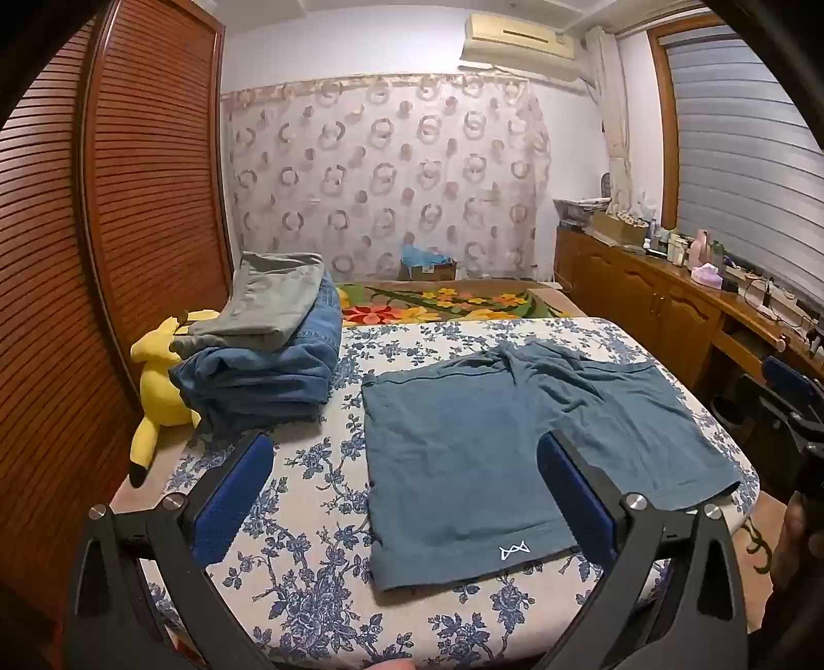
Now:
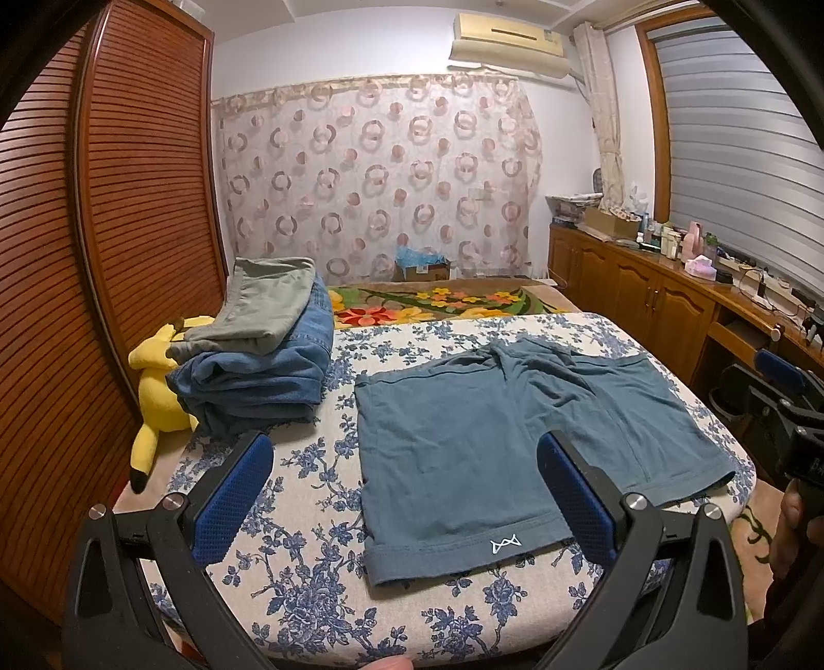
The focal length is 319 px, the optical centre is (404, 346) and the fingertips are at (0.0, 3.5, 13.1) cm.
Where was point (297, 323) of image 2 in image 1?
[305, 320]
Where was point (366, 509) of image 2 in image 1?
[373, 513]
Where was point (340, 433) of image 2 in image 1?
[346, 434]
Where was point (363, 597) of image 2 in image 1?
[369, 602]
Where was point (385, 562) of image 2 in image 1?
[392, 567]
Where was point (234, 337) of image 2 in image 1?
[240, 332]
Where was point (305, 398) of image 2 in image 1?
[312, 396]
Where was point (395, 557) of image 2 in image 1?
[402, 562]
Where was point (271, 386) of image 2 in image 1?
[277, 383]
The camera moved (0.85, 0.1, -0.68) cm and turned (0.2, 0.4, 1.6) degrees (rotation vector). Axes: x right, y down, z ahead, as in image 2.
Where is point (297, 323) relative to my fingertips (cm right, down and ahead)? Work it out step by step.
In image 1: (305, 320)
Lens distortion: small
Corrected for the turn = (305, 320) rotated by (-0.2, -0.4, -1.6) degrees = (302, 324)
Shift in x = 302 − 297 = 5 px, too small to triangulate
Depth by eye ≈ 35.5 cm
Right of the camera ≈ -12.5 cm
Down from the camera ≈ -2.7 cm
From the fingertips = (right, down, depth) − fingertips = (-12.5, -2.7, 35.5) − (0.0, 3.5, 13.1) = (-12.5, -6.2, 22.4) cm
Between the fingers? no
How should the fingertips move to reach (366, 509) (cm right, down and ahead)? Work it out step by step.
In image 1: (373, 513)
Lens distortion: too large to triangulate
Depth by eye ≈ 23.7 cm
Right of the camera ≈ -3.2 cm
Down from the camera ≈ 13.4 cm
From the fingertips = (right, down, depth) − fingertips = (-3.2, 13.4, 23.7) − (0.0, 3.5, 13.1) = (-3.2, 9.9, 10.6) cm
Between the fingers? no
